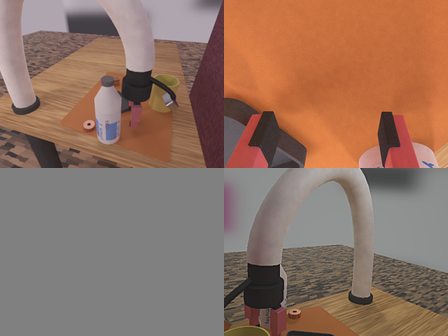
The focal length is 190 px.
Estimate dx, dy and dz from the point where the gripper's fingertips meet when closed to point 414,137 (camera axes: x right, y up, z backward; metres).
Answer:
(0.065, -0.018, -0.028)

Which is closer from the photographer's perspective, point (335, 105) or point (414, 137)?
point (335, 105)

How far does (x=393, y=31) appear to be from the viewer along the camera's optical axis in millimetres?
86

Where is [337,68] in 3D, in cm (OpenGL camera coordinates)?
(0.1, 0.9, -10.1)

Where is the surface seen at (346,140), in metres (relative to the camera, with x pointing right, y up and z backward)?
(0.008, -0.045, -0.147)

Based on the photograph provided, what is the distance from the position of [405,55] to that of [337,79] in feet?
0.13

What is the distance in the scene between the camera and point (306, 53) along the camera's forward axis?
96 mm

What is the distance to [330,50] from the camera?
0.10m

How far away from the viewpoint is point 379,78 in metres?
0.10

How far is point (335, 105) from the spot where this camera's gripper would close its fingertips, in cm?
1.3

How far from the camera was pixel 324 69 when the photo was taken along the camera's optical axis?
0.10 meters

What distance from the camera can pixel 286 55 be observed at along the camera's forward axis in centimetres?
9.8

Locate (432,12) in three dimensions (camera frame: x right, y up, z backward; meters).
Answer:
(0.042, 0.031, -0.080)

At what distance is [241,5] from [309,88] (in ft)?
0.17

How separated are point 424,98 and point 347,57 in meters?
0.06

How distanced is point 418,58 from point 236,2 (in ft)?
0.29

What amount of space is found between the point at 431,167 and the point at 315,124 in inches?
3.54

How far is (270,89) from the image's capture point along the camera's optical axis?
114mm

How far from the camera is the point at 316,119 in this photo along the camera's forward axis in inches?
5.17

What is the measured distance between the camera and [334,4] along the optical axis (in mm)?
80

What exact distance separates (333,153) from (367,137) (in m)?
0.04
